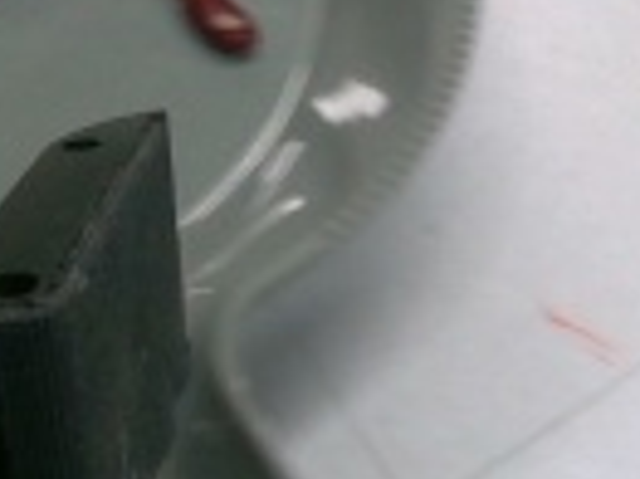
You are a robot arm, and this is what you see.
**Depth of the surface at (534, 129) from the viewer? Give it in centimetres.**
About 18.3 centimetres.

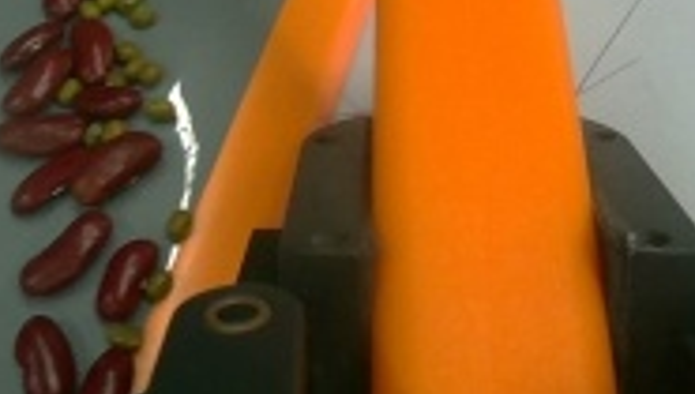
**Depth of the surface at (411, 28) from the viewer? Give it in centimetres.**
About 9.4 centimetres.

